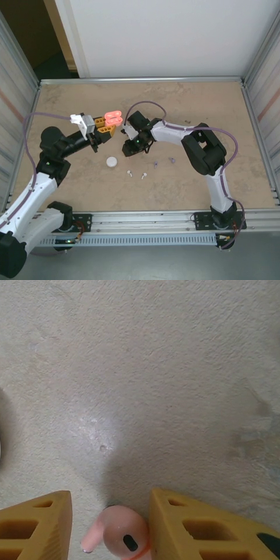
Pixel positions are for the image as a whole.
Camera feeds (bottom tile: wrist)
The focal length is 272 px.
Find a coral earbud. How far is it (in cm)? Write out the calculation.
Location: (121, 541)
Endpoints: (115, 556), (134, 510)
Apparent size = √((134 − 115)² + (556 − 510)²) = 50 px
Real size ≈ 1.6 cm
Depth = focal length × real size / apparent size = 272 × 1.6 / 50 = 8.7 cm
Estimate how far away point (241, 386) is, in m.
0.078
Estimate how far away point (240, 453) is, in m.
0.080
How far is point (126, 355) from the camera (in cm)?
9.2
